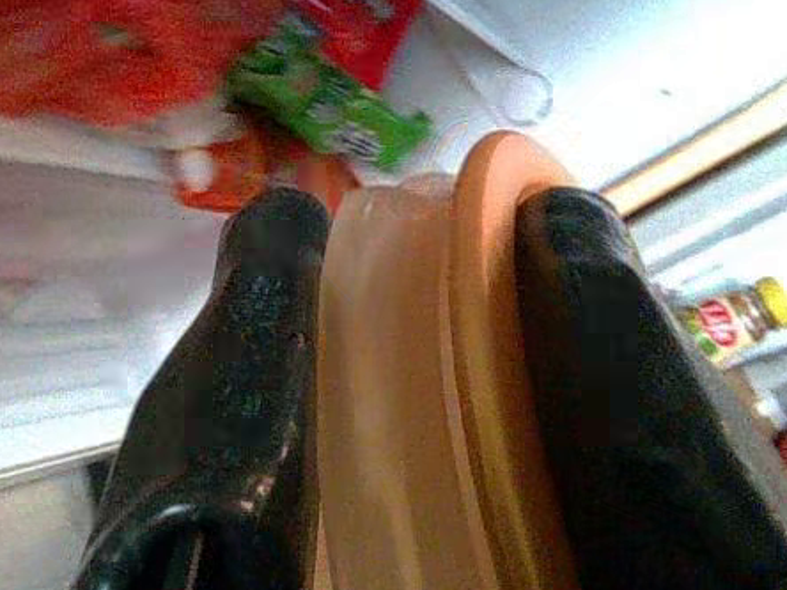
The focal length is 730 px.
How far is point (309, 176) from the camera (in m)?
0.630
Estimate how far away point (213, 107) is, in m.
0.525
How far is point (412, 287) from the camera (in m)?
0.081
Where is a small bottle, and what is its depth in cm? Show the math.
Position in the image: (727, 323)
Endpoints: (726, 293), (753, 343)
Span in the image = sqrt((753 - 726)^2 + (343 - 293)^2) = 57 px
Actual span ≈ 3.7 cm
Distance from the camera = focal length * actual span / span in the image = 730 * 3.7 / 57 = 47.4 cm
